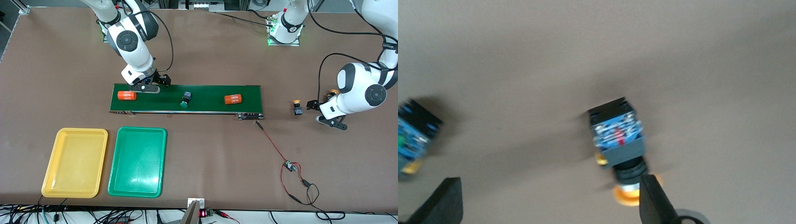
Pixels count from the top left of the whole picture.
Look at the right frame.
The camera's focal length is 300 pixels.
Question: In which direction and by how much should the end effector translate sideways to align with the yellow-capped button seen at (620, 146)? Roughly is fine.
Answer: 5 cm to the right

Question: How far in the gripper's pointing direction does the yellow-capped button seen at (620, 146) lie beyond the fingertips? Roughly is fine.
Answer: 6 cm

